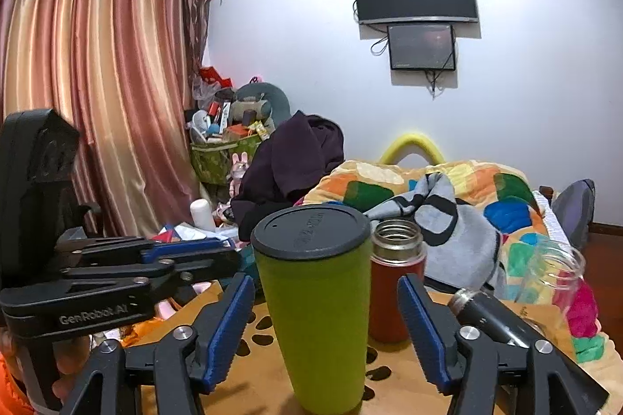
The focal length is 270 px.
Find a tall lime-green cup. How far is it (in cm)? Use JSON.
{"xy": [320, 315], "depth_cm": 13.2}
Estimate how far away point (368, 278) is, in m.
0.141
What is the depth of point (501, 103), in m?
1.312
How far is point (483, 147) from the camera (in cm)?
148.5
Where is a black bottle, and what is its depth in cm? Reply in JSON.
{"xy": [488, 315], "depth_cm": 21.1}
